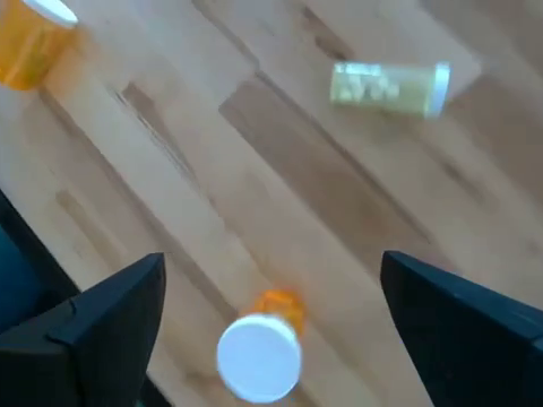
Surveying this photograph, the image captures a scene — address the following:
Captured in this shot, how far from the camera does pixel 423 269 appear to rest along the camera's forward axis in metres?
0.09

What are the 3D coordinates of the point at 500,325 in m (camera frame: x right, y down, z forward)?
(0.040, 0.021, 0.067)

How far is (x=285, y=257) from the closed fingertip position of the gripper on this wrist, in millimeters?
145

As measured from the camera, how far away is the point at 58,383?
0.171 feet

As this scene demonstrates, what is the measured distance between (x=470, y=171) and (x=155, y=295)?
8.05 inches

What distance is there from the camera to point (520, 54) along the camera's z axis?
0.22 meters

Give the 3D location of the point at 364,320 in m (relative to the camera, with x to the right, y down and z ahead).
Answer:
(0.061, 0.077, 0.247)

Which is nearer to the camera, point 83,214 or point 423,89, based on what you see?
point 423,89

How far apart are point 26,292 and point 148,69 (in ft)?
0.70

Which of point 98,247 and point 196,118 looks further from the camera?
point 98,247

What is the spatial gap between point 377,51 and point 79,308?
22.3cm

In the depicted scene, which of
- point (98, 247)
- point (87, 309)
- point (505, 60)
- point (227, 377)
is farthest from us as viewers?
point (98, 247)

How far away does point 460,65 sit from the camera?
0.22 m

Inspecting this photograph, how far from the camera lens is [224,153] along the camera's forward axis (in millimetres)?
254

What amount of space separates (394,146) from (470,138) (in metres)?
0.04

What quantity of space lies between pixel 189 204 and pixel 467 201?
18.0 centimetres

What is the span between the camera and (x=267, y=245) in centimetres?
25.5

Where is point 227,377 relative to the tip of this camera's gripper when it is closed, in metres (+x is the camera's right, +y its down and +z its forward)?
(-0.026, 0.075, 0.087)

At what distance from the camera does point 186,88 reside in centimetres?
25.5

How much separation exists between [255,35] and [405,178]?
5.29 inches

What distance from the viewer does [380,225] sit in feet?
0.79

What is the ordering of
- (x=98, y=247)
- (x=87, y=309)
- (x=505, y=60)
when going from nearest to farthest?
(x=87, y=309) < (x=505, y=60) < (x=98, y=247)

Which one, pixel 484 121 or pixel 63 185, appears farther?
pixel 63 185

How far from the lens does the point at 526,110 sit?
8.64 inches

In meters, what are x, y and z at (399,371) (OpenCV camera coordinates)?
(0.084, 0.110, 0.246)

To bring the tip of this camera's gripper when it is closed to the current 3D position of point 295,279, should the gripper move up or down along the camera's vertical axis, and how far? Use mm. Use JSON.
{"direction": "down", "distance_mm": 34}

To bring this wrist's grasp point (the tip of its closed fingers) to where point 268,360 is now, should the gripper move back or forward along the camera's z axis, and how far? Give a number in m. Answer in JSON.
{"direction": "forward", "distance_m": 0.082}
